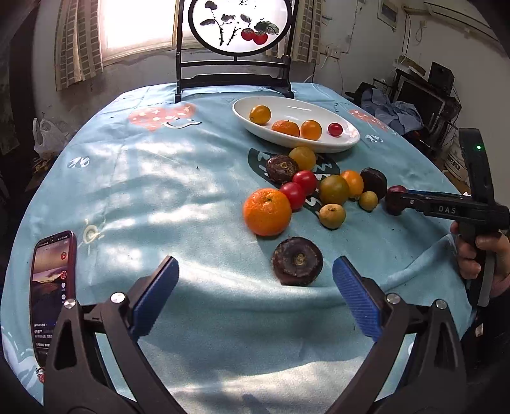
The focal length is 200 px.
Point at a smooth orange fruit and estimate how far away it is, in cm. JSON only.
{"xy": [266, 210], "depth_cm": 17.0}
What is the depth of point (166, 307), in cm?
12.5
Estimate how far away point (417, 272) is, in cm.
15.1
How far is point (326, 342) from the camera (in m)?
0.12
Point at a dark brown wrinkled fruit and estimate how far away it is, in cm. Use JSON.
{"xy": [296, 260], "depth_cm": 15.3}
